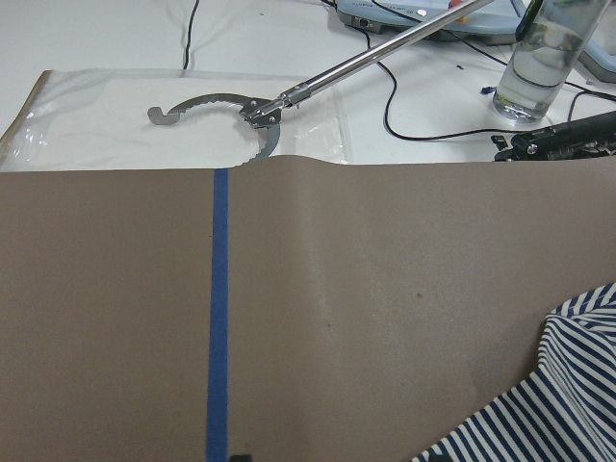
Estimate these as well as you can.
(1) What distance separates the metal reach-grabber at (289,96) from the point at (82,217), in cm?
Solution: 29.3 cm
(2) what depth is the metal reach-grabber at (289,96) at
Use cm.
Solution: 51.5 cm
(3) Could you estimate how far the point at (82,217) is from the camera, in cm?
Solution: 29.6 cm
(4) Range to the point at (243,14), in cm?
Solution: 69.7 cm
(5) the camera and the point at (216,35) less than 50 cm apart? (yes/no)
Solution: No
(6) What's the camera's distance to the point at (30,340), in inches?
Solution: 9.5 in
